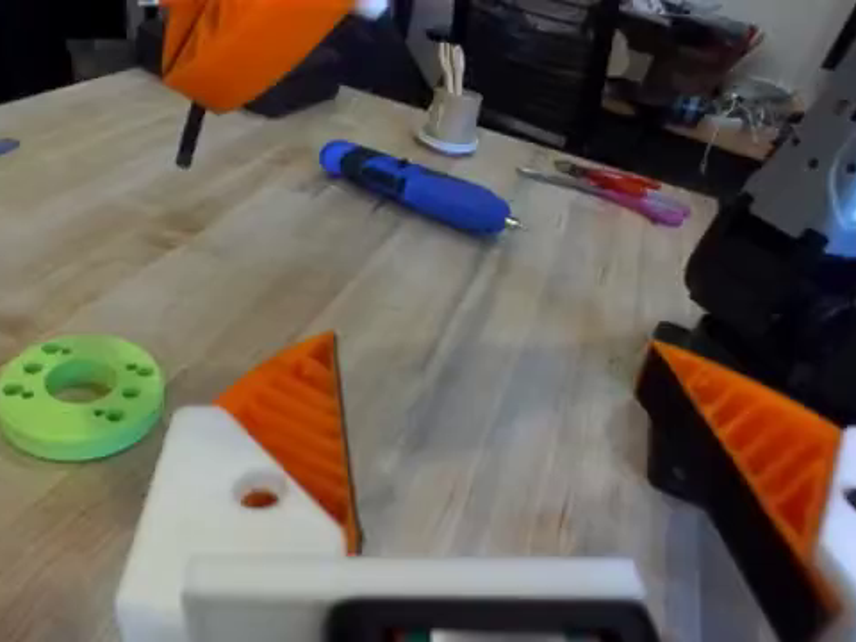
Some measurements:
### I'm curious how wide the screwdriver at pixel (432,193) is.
Probably around 4.2 centimetres.

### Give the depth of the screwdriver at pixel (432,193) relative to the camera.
Approximately 63.0 centimetres.

